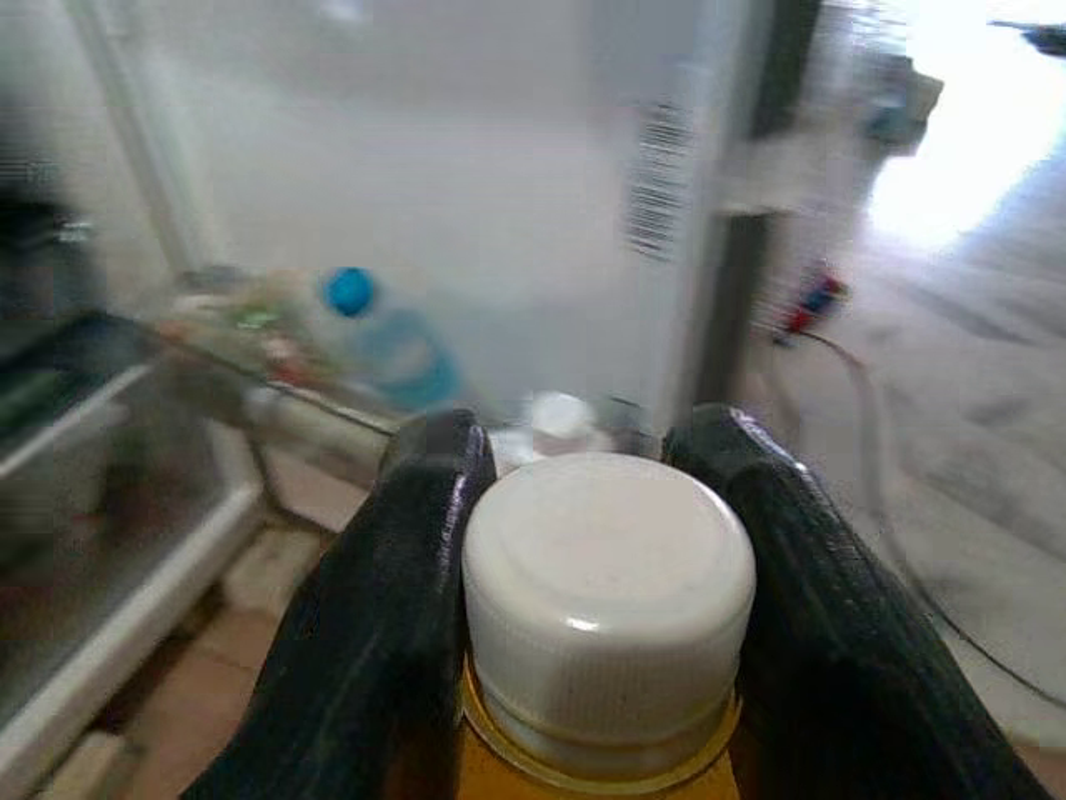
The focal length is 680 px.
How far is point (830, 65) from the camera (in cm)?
30.6
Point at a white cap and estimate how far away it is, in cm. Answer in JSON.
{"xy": [608, 567], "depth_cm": 6.1}
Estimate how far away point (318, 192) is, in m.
0.527
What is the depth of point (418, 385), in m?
0.514
